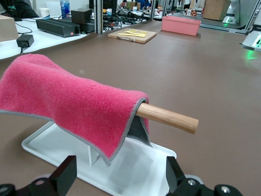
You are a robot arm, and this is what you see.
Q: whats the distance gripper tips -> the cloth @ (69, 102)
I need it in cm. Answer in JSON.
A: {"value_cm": 8.6}
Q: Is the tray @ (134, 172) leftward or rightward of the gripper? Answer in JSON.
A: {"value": "right"}
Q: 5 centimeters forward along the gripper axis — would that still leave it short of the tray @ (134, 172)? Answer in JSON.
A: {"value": true}
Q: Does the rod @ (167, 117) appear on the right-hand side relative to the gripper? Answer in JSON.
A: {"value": true}
